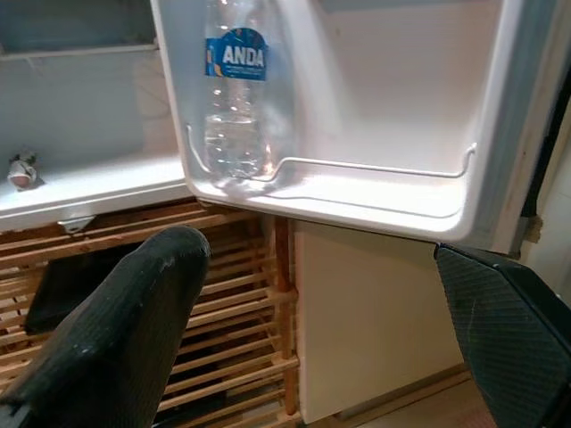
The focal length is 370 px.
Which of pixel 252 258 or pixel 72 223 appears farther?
pixel 252 258

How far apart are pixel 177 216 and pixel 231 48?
0.28 metres

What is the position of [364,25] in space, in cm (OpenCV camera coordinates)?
(6.5, -17.2, 32.2)

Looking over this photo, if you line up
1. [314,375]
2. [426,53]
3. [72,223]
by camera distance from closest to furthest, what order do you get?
[426,53]
[72,223]
[314,375]

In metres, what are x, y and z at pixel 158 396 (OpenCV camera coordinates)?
(-0.027, 0.037, 0.074)

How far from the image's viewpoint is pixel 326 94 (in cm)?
36.7

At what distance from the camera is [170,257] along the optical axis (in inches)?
3.00

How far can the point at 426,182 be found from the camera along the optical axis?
0.34 m

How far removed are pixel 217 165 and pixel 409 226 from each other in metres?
0.21

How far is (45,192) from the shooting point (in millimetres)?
531

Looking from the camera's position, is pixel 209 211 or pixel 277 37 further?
pixel 209 211

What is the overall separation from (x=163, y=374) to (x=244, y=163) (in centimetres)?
32.8

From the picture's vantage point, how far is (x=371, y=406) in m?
0.90

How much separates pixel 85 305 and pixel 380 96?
331 mm

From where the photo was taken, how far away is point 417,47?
30.8 centimetres

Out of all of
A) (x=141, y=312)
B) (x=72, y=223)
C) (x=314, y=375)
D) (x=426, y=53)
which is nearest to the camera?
(x=141, y=312)

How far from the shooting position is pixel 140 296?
6.3 centimetres

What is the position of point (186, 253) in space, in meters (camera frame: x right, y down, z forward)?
(-0.024, 0.009, 0.084)

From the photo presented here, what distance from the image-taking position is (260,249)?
2.384 ft

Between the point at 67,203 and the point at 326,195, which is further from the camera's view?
the point at 67,203

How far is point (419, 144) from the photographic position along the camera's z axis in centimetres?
33.9

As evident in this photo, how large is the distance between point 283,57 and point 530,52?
0.21 m

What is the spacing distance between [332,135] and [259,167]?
87mm
